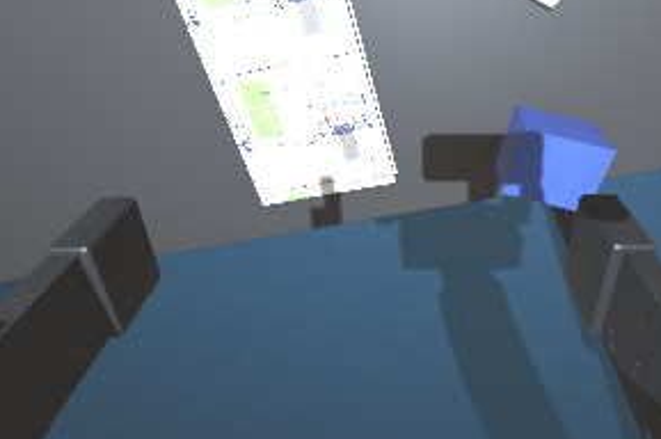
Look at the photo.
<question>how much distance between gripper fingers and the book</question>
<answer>Approx. 10.0 inches</answer>
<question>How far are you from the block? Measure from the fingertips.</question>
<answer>Approx. 9.3 inches</answer>
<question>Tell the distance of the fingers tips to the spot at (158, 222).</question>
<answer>Approx. 15.5 inches</answer>
